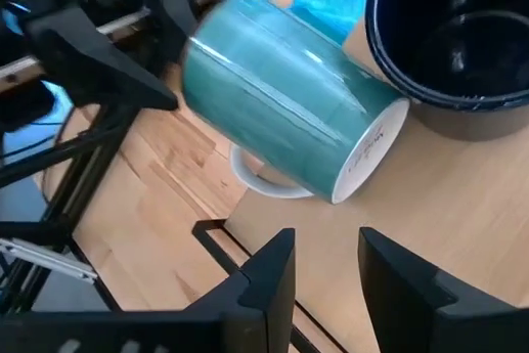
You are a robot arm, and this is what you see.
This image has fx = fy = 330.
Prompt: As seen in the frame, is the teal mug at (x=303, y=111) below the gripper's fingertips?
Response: No.

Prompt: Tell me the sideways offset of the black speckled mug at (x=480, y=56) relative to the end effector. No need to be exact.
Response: Something like 11 cm to the right.

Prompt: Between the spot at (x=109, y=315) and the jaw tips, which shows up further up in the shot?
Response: The jaw tips are further up in the shot.

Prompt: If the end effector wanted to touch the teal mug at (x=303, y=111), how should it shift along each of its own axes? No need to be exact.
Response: Move 1 cm to the left, 3 cm up and 7 cm forward.

